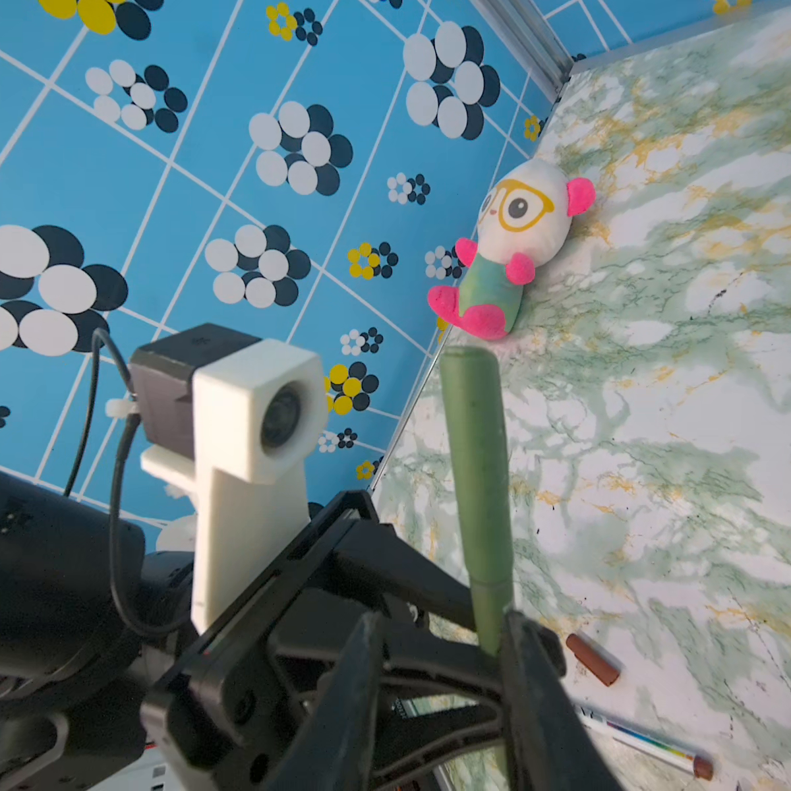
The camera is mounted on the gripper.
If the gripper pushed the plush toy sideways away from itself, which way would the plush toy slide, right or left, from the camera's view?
right
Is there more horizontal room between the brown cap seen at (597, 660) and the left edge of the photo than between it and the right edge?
yes
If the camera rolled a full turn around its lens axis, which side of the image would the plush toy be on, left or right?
right
